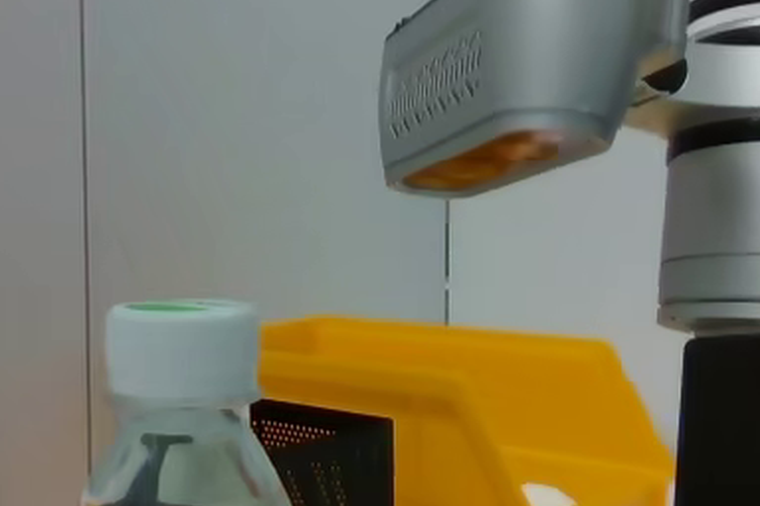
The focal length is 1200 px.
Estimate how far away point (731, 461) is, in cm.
27.7
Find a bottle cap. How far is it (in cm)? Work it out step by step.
Pixel: (173, 352)
Opposite edges: (107, 352), (258, 352)
Apparent size = 258 - 107 = 151 px
Actual size ~ 3.0 cm
Distance = focal length * actual size / apparent size = 1200 * 3.0 / 151 = 23.8 cm
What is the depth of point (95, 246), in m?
0.67
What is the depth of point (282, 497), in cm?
24.9
